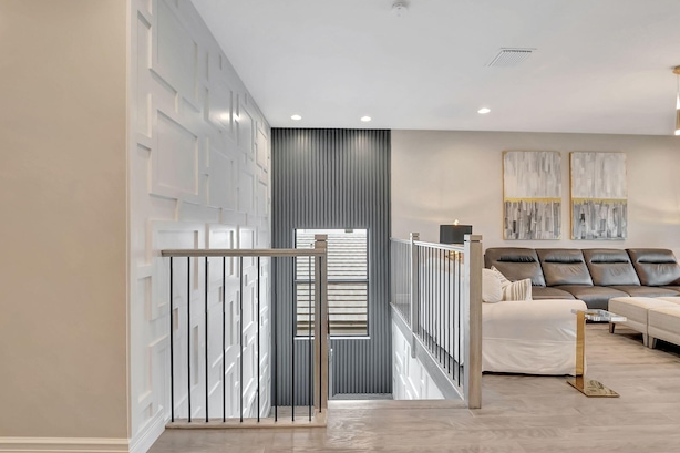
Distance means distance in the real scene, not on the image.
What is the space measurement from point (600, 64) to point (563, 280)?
3.14 metres

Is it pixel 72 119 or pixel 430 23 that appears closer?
pixel 72 119

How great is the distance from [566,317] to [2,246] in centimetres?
345

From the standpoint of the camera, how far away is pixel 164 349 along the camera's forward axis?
2235mm

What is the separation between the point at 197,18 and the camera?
9.07 feet

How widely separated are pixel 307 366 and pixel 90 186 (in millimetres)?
4563

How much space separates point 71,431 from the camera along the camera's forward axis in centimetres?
189

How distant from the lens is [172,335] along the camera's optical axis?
225 cm

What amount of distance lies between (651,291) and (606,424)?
13.0 feet

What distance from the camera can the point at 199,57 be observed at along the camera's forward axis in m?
2.80

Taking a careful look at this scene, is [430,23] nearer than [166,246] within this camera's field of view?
No

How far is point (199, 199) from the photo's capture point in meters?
2.78

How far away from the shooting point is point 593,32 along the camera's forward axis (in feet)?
9.86

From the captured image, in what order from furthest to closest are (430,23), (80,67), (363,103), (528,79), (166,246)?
(363,103)
(528,79)
(430,23)
(166,246)
(80,67)

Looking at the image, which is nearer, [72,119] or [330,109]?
[72,119]

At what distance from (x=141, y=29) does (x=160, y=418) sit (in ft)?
6.50

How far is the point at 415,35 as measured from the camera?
121 inches

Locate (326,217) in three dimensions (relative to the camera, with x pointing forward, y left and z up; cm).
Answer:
(603, 20, 13)

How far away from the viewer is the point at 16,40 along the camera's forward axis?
6.12 ft

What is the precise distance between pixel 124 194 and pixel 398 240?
13.1 feet

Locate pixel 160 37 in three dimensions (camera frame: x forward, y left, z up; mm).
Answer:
(2197, 961, 1010)

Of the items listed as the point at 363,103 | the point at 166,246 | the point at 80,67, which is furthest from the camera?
the point at 363,103

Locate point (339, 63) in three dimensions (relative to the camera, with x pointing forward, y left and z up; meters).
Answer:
(3.57, 0.01, 1.41)
